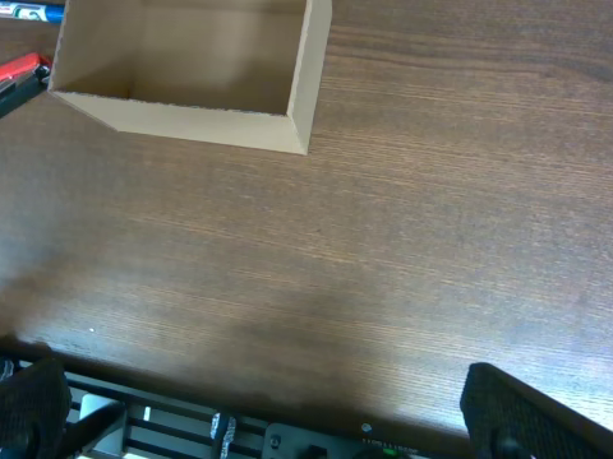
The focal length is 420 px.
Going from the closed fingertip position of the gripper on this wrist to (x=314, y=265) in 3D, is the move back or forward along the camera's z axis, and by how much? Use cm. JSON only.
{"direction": "forward", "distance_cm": 27.8}

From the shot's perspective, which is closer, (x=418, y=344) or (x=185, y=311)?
(x=418, y=344)

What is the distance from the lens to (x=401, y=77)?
1.220 ft

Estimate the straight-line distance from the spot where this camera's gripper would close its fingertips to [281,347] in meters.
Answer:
0.287

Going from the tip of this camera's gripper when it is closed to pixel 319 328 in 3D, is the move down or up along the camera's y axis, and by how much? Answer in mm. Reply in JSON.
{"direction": "down", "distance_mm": 53}

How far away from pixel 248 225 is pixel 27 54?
1.015 ft

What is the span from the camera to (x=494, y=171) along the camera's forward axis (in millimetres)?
360

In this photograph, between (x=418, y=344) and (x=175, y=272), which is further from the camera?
(x=175, y=272)

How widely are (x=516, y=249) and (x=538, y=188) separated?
0.174 ft

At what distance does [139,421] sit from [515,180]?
0.392 meters

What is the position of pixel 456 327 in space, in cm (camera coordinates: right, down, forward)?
(12.4, 8.1, 35.7)

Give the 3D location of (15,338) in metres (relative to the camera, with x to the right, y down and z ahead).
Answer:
(-0.302, 0.114, 0.401)

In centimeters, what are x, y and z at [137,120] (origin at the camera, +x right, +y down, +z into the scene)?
(-14.5, -9.4, 34.2)

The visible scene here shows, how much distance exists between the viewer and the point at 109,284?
1.287ft

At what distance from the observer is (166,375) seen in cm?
38.2

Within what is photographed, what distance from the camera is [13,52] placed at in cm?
41.7

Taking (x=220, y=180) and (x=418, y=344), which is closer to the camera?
(x=418, y=344)

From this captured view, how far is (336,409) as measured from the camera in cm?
36.4

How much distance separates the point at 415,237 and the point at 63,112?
0.371 metres

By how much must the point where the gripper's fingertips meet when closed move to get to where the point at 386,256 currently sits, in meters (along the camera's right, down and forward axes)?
(0.077, -0.011, 0.271)

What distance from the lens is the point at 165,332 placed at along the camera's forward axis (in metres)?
0.384

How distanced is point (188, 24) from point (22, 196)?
248mm

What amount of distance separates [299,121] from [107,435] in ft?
1.054

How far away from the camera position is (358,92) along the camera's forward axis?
1.231 feet

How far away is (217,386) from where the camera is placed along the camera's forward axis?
37.6 cm
